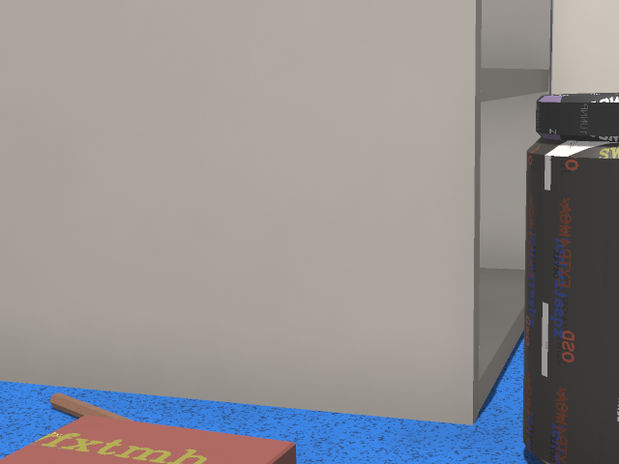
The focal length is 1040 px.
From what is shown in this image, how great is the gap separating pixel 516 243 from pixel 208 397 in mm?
303

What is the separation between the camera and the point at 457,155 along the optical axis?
0.419 m

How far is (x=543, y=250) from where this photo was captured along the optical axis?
14.45 inches

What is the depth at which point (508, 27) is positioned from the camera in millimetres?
682

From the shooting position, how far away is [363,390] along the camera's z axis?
0.446 m

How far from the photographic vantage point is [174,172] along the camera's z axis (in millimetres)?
459

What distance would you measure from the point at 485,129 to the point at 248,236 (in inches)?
11.48

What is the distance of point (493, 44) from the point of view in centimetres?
68.7

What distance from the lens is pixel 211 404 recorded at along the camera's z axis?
18.27 inches

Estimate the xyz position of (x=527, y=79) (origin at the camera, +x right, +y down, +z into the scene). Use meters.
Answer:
(0.119, -0.083, 0.575)

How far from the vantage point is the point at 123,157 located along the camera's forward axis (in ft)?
1.529

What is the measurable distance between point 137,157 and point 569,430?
0.219m

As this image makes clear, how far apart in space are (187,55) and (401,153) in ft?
0.339

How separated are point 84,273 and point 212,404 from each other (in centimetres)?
8.6

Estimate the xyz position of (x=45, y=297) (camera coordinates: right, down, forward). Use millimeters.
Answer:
(-125, 31, 490)

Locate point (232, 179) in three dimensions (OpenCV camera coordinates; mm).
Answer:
(-33, -23, 451)

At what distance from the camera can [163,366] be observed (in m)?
0.475
